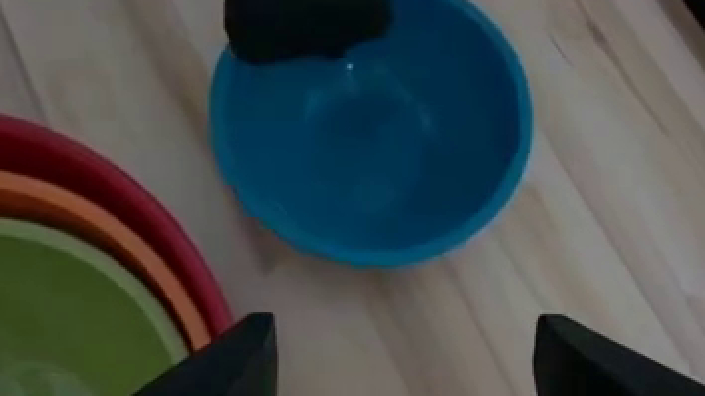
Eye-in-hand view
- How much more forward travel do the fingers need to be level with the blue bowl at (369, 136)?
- Roughly 0.272 meters.
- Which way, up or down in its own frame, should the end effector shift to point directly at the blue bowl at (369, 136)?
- Down.
